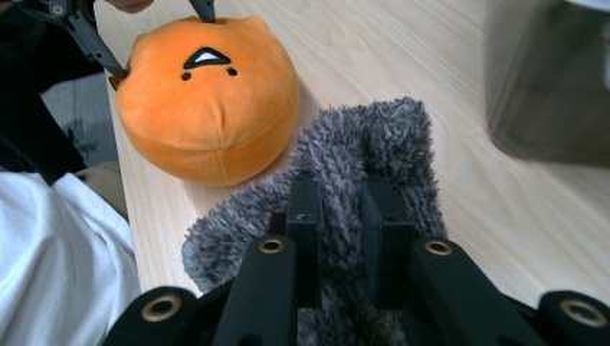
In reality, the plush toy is 116 mm wide.
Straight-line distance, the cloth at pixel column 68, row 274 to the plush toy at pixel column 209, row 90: 243 mm.
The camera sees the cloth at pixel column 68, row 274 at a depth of 289 mm.
